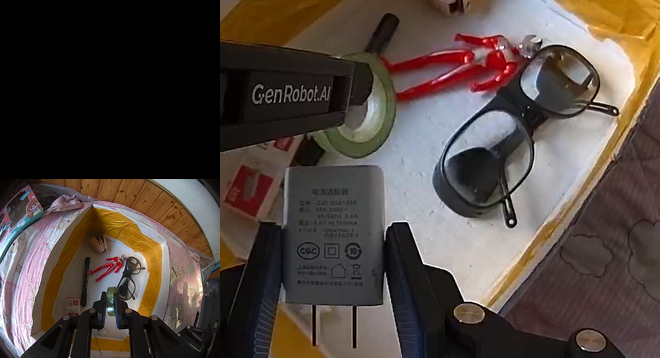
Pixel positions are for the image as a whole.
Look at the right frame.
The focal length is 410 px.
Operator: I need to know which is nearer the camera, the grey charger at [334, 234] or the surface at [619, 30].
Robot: grey charger at [334, 234]
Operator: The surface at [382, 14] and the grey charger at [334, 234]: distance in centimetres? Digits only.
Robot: 24.2
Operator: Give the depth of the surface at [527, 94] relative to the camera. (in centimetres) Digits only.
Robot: 27.9
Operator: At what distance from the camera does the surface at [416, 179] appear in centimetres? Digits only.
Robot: 27.6
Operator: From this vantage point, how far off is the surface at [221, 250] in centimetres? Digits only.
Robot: 23.5
